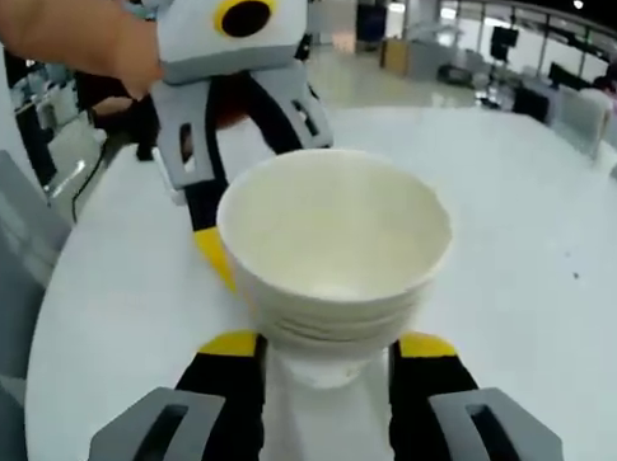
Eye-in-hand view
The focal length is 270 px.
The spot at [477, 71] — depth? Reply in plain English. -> Measured from the camera, the spot at [477, 71] is 3790 millimeters away.
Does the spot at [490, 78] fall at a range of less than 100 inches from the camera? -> no
